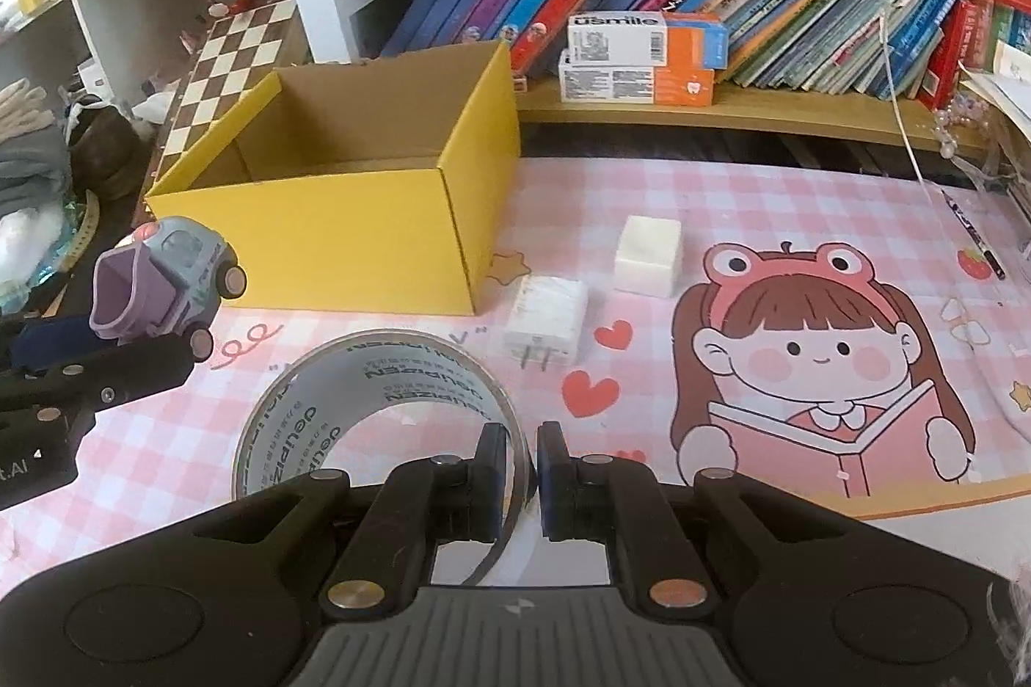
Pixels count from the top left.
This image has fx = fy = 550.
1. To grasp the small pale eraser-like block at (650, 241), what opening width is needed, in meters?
0.042 meters
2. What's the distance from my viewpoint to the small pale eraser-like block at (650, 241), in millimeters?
360 millimeters
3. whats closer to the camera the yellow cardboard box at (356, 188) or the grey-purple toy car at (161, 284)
The grey-purple toy car
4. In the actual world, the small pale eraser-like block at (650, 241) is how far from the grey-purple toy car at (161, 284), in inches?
11.6 inches
